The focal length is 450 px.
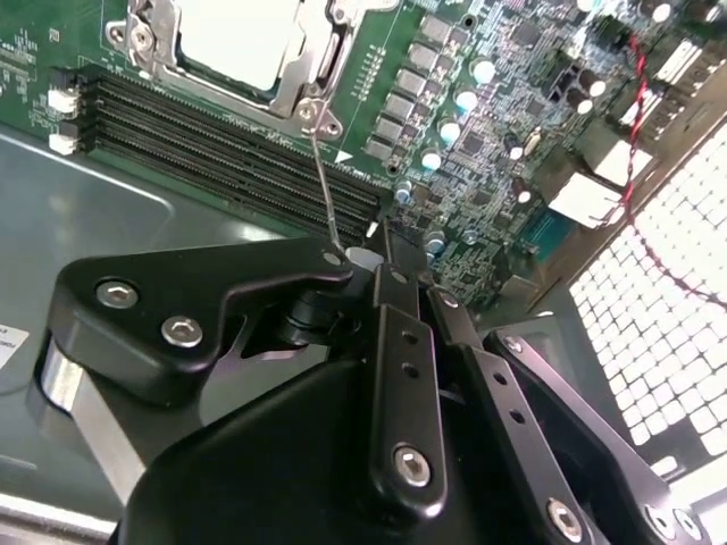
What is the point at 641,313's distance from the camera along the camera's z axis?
0.494ft

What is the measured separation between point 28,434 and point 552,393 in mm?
140

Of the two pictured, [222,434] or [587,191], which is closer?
[222,434]

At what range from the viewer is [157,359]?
0.067 metres

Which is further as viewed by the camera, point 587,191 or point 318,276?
point 587,191

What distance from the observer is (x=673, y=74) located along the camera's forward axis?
0.517ft

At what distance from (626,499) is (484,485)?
0.097 ft

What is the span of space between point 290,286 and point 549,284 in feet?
0.471

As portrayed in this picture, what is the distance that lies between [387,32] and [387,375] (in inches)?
5.64

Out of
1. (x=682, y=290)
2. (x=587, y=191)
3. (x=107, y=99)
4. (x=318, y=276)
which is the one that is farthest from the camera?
(x=107, y=99)

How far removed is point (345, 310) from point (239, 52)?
0.120 metres

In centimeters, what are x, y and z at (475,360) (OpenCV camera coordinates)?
(2.5, 2.0, 9.7)

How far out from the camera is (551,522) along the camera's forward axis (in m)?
0.063

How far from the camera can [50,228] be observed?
0.592ft

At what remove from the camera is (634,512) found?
3.10 inches

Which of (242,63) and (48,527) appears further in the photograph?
(242,63)

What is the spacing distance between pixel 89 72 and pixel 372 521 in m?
0.204

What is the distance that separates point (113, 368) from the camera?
0.069 m

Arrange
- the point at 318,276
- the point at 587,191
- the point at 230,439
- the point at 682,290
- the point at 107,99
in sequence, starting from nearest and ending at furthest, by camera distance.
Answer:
the point at 230,439, the point at 318,276, the point at 682,290, the point at 587,191, the point at 107,99

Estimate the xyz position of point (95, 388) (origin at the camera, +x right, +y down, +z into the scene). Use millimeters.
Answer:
(-41, 19, 69)

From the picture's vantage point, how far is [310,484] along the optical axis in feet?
0.207

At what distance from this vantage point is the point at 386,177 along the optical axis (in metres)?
0.208

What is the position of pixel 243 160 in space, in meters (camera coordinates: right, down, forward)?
(-0.055, -0.050, 0.208)
